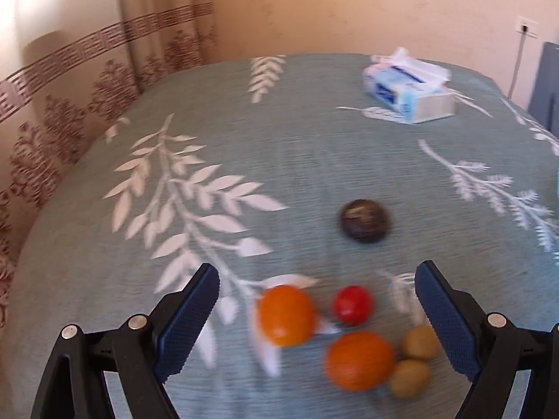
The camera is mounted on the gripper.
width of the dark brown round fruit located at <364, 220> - 1.6 in.
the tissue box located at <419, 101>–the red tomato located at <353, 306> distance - 11.2 in.
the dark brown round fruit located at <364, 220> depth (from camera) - 8.3 in.
